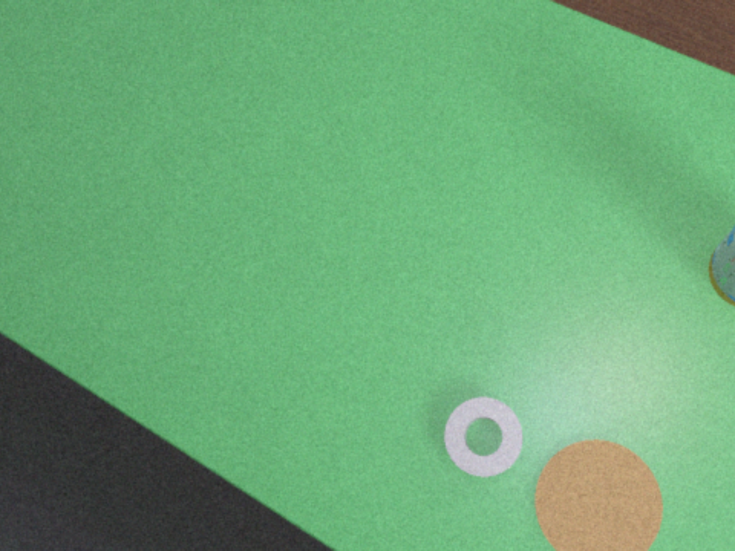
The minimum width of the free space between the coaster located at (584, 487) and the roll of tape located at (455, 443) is 2.3 centimetres.
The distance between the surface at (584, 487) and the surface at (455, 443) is 11.1 centimetres.
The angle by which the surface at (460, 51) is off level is 0 degrees.
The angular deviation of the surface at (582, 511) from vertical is 90 degrees.
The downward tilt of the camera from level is 72 degrees.
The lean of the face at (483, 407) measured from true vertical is 90 degrees.
